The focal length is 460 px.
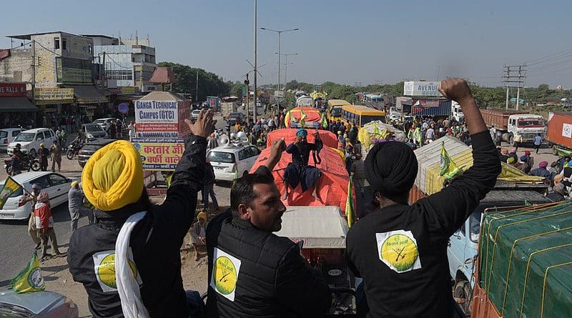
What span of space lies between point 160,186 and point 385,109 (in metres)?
36.3

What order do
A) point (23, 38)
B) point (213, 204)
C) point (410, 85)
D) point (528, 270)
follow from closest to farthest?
1. point (528, 270)
2. point (213, 204)
3. point (23, 38)
4. point (410, 85)

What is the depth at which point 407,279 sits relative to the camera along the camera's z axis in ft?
7.44

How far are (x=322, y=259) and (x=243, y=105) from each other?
217 feet

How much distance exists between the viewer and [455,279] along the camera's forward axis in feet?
24.6

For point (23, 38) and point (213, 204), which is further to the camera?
point (23, 38)

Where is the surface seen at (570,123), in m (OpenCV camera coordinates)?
(15.70, -1.93, 25.42)

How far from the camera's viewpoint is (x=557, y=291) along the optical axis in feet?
10.8

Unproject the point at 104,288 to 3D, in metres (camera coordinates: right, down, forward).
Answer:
(-0.92, 0.66, 2.33)

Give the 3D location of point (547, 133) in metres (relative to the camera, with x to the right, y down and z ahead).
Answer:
(16.08, -1.54, 28.33)

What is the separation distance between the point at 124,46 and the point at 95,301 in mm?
78412

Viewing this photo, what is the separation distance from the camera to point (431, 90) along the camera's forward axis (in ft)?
224

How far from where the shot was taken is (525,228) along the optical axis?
4.38 meters

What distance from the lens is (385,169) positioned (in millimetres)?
2365

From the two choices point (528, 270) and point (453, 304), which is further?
point (528, 270)

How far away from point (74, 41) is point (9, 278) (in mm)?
41759

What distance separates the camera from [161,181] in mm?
15492

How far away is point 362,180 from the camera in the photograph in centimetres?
1516

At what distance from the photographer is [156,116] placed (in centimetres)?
1208

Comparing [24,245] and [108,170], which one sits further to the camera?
[24,245]

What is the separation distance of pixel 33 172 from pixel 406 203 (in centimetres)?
1380

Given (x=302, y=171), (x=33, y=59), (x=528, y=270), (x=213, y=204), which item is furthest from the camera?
(x=33, y=59)

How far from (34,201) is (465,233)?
9.00 meters
